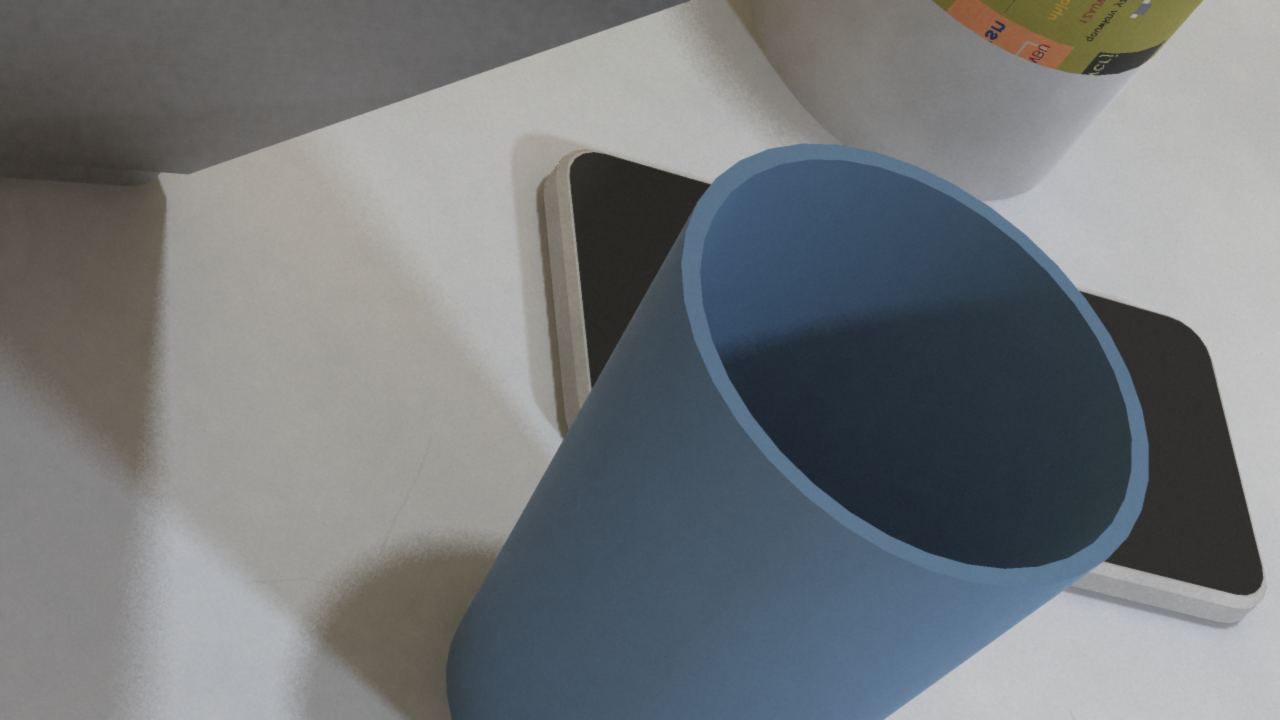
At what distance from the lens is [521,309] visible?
614 mm

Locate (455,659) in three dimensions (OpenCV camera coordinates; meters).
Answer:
(-0.030, 0.048, 0.551)

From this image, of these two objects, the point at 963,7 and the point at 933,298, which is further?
the point at 963,7

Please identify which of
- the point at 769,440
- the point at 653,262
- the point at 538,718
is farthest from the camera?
the point at 653,262

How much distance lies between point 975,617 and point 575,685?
6.8 cm

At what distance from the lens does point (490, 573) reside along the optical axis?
0.55 m

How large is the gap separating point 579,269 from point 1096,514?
0.14 m

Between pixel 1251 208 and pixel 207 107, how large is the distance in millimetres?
294

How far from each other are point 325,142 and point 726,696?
0.16 meters

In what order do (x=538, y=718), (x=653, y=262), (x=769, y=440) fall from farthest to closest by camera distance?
(x=653, y=262) → (x=538, y=718) → (x=769, y=440)

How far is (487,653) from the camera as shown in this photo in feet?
1.76

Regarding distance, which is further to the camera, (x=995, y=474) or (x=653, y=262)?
(x=653, y=262)

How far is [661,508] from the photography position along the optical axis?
0.49 m

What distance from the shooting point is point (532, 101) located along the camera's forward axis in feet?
2.13

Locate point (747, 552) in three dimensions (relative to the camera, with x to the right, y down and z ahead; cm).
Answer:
(1.5, 2.7, 48.0)

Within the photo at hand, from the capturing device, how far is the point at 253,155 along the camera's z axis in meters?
0.60

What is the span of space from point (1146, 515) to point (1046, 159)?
0.09 metres

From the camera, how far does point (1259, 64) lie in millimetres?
778

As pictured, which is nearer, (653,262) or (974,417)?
(974,417)

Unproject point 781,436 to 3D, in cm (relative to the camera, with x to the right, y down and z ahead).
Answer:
(2.3, 1.2, 55.5)

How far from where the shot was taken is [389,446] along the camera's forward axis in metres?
0.58

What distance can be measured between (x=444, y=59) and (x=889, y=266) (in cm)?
8.2

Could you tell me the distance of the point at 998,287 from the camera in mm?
528
